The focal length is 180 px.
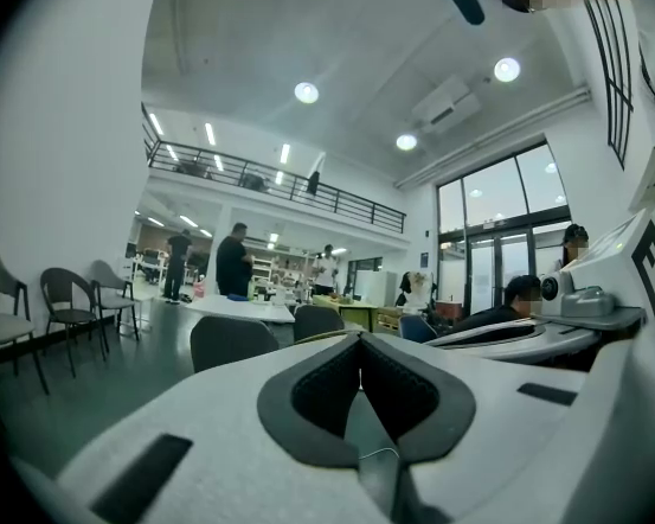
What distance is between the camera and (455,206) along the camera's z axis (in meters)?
4.21

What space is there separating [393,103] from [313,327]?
16.483 ft

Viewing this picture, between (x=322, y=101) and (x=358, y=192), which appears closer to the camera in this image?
(x=322, y=101)

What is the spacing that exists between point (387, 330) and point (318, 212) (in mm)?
3340

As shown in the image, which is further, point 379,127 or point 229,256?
point 379,127

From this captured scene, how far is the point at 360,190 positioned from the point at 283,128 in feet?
9.81

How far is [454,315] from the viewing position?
3.60 m

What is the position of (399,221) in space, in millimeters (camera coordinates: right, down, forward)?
(2467, -1398, 5722)

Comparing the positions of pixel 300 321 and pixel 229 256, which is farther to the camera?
pixel 229 256

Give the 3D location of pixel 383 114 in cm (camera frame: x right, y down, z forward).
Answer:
(132.8, -381.4, 360.7)

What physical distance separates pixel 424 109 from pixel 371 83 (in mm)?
1408

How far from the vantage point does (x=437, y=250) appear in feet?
15.10

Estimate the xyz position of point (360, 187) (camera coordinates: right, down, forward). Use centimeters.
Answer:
(101.8, -235.6, 532.9)

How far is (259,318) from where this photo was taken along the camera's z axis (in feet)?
3.61

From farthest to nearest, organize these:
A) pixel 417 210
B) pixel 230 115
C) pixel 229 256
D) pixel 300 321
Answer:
pixel 417 210
pixel 230 115
pixel 229 256
pixel 300 321

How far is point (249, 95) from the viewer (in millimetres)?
3501

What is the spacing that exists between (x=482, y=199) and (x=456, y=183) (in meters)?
1.11

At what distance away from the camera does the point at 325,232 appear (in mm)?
4931

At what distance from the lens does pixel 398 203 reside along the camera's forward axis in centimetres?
577.4

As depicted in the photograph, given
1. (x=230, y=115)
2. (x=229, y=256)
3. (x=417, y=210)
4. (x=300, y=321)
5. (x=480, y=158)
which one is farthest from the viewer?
(x=417, y=210)

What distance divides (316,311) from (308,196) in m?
3.98

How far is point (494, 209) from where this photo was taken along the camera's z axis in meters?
3.10

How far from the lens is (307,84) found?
2787mm
